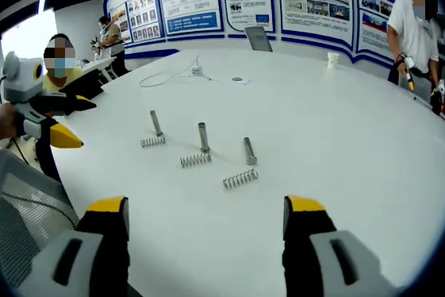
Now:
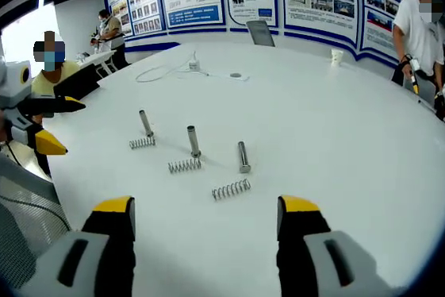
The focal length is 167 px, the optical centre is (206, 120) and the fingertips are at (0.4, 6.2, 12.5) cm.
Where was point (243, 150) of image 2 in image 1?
[248, 144]
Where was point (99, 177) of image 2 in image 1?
[111, 174]
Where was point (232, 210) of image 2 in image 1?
[240, 202]
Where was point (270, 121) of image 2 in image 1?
[271, 119]
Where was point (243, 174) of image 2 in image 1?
[251, 165]
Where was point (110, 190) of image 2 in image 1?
[122, 187]
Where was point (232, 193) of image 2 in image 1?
[242, 182]
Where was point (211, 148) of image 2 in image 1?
[218, 144]
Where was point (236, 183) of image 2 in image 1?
[245, 172]
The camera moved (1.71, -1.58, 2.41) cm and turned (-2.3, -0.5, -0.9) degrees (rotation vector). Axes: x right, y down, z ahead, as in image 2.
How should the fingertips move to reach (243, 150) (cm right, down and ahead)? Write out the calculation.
Same point in image 1: (248, 144)
Lens distortion: small
With the camera's turn undone = (248, 144) rotated by (2.3, 0.5, 0.9) degrees = (249, 138)
Shift in y = 138 - 150 = -12 px
Pixels from centre = 138 - 120 = 18 px
Depth = (focal length · move down - pixels from centre · move ahead) / shift = (167 · (-1.58) - 18 · 2.41) / (-12) = (-263.86 - 43.38) / (-12) = -307.24 / (-12) = 25.6 cm
Right of the camera = (x - centre x) · depth / focal length = (243 - 206) · 25.6 / 167 = 5.7 cm
Down from the camera = (y - centre y) · depth / focal length = (150 - 120) · 25.6 / 167 = 4.6 cm
From the fingertips = (right, down, depth) - fingertips = (5.7, 4.6, 25.6) - (0.4, 6.2, 12.5) = (5.3, -1.6, 13.1) cm
Is that point where the fingertips would close? no
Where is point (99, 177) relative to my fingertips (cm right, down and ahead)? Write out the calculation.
Same point in image 1: (111, 174)
Lens distortion: too large to triangulate
Depth by eye ≈ 24.5 cm
Right of the camera ≈ -19.5 cm
Down from the camera ≈ 10.4 cm
From the fingertips = (right, down, depth) - fingertips = (-19.5, 10.4, 24.5) - (0.4, 6.2, 12.5) = (-19.9, 4.2, 12.0) cm
Is that point where the fingertips would close? no
